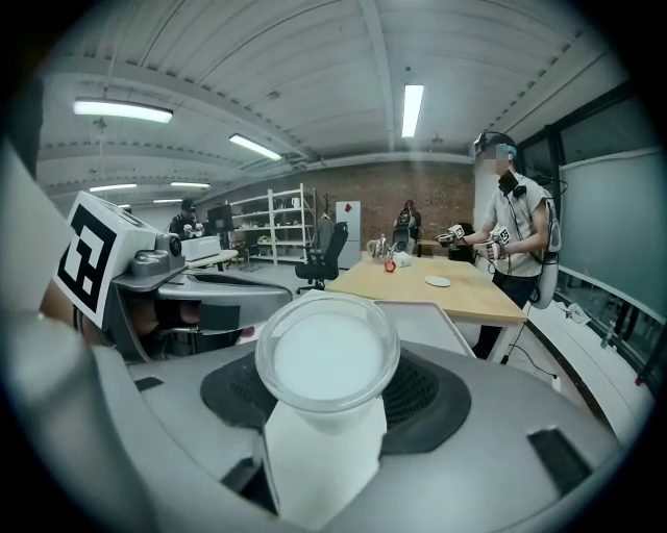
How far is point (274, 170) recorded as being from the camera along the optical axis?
373.8 cm

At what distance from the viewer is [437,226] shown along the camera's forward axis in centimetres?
306.6

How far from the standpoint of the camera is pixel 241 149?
2.75 m

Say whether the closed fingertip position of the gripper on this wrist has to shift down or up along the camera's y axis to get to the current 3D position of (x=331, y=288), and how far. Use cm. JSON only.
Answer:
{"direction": "down", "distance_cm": 8.7}

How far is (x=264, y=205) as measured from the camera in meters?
4.24

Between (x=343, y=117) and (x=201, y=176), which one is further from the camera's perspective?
(x=201, y=176)

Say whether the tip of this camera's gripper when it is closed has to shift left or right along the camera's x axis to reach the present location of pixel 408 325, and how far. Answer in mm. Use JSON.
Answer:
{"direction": "right", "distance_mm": 252}

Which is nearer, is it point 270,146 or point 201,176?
point 270,146

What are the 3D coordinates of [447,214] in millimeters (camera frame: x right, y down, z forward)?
(2509, -1017, 2921)

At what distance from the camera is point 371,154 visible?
2839 mm

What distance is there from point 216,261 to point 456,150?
4866mm

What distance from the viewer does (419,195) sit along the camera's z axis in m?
3.06

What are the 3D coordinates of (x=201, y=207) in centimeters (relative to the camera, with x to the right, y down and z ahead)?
(-617.1, -254.3, 596.0)

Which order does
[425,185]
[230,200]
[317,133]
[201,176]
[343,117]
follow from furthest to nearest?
[230,200] → [201,176] → [425,185] → [317,133] → [343,117]

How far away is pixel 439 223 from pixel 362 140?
2428mm

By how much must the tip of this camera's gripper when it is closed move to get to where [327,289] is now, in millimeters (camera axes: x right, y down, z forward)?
(-18, 92, 685)

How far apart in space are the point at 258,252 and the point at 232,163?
247.2cm

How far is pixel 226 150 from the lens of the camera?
2.64m

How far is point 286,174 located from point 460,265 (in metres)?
4.47

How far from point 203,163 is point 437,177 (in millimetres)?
5515

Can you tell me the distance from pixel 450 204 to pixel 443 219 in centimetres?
36.3

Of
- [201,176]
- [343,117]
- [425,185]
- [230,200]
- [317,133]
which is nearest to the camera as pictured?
[343,117]

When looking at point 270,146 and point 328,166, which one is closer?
point 270,146

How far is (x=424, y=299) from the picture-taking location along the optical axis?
2.134ft

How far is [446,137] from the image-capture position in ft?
7.10

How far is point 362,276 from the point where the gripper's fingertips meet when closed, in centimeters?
88.6

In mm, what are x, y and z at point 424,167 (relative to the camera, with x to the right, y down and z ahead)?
(2014, -2070, 2858)
